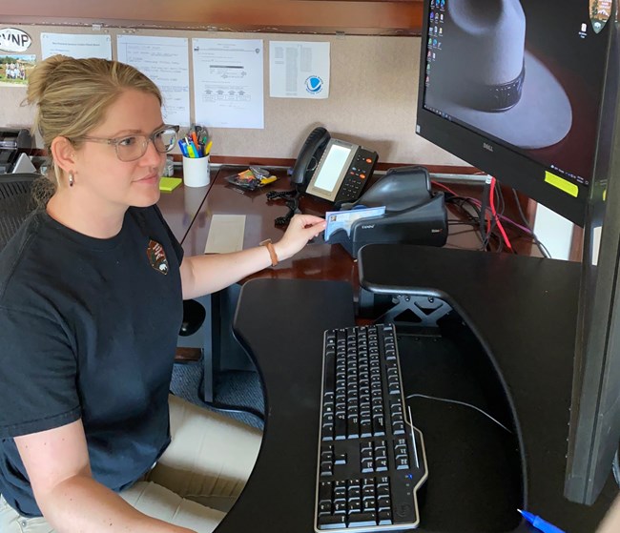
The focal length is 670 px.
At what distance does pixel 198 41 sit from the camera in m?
1.74

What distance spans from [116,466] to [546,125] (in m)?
0.88

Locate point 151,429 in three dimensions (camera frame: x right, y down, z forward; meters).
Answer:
(-0.27, 0.28, 1.15)

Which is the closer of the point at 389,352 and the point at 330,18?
the point at 389,352

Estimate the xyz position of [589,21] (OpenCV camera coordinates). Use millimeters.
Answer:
(400, -350, 958)

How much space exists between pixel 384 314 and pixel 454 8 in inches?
23.5

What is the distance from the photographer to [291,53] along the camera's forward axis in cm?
174

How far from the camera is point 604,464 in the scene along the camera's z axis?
50cm

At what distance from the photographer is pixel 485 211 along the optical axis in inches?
64.5

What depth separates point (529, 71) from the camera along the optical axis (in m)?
1.10

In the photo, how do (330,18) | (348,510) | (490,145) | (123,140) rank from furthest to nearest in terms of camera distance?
1. (330,18)
2. (490,145)
3. (123,140)
4. (348,510)

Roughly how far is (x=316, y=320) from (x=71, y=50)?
1093 mm

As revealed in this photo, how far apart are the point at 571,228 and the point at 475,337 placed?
0.63 m

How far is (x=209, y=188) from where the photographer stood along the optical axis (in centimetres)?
177

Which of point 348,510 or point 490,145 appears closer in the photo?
point 348,510

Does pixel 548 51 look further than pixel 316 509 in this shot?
Yes

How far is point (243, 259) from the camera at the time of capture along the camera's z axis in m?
1.34

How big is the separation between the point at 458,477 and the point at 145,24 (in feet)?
4.50

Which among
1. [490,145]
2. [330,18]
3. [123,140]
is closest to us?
[123,140]

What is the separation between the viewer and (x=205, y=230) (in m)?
1.55

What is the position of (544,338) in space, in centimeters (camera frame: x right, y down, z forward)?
(34, 10, 97)

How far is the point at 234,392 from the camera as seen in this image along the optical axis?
6.58 feet

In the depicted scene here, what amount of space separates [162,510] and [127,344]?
284 millimetres
